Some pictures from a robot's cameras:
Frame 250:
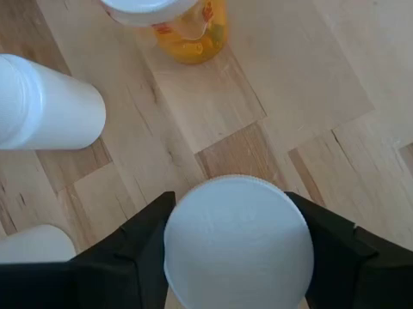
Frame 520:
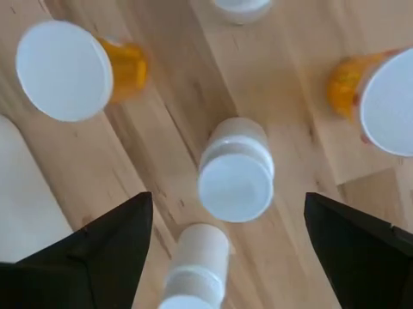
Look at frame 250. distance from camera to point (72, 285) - 3.6 centimetres
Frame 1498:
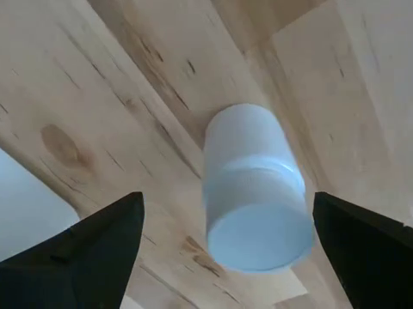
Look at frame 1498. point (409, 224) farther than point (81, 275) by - 12.3 centimetres
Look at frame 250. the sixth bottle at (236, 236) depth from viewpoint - 8.0 centimetres
